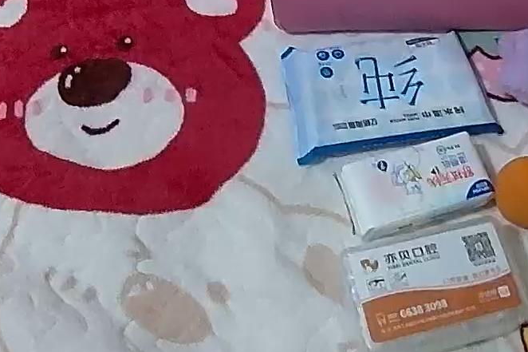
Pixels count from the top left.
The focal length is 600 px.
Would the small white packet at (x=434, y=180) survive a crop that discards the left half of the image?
yes

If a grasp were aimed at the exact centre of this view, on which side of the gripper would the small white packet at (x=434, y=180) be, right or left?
right

